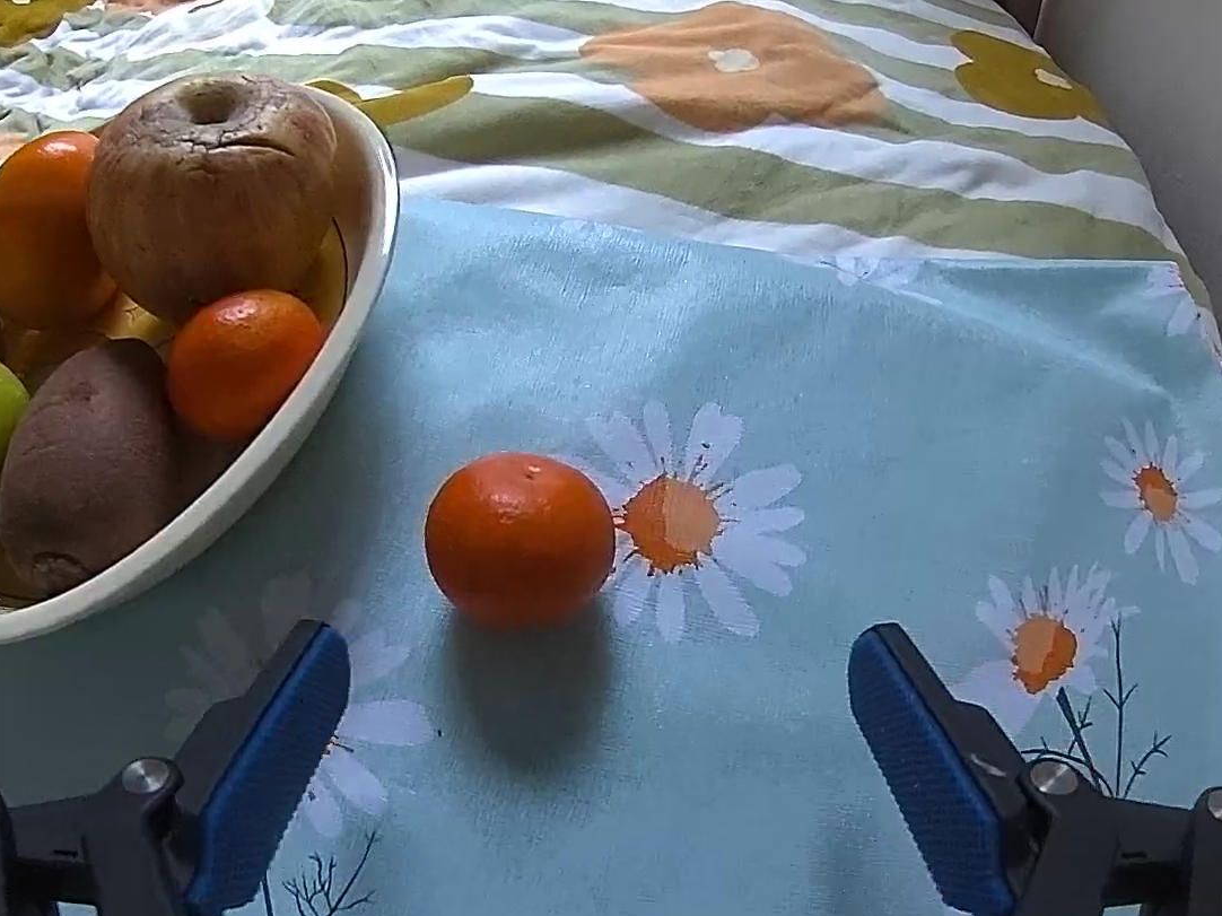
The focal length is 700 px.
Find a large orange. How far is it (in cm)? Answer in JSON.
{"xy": [520, 539], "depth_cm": 12.2}
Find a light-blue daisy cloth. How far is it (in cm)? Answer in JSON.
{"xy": [601, 880], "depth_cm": 11.6}
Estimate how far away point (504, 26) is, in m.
0.616
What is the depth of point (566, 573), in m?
0.123
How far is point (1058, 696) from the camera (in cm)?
13.1
